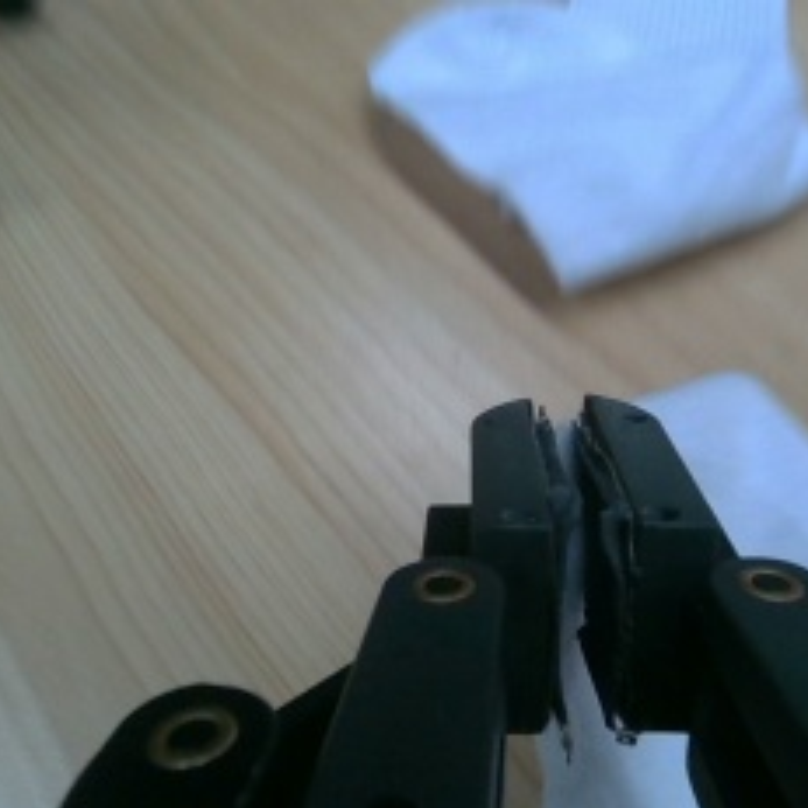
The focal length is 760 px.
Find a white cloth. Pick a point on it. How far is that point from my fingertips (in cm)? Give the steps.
Where the fingertips would meet: at (552, 463), depth ~ 11.2 cm
White cloth: at (613, 113), depth ~ 21.3 cm
Ahead = object depth - fingertip depth = 21.3 - 11.2 = 10.1 cm
Right of the fingertips ~ 2.5 cm
Down from the fingertips ~ -9.2 cm
Distance = sqrt(ahead**2 + right**2 + down**2) = sqrt(10.1**2 + 2.5**2 + (-9.2)**2) = 13.9 cm
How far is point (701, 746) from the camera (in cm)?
7.4
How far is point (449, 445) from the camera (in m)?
0.179
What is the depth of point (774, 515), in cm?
16.3
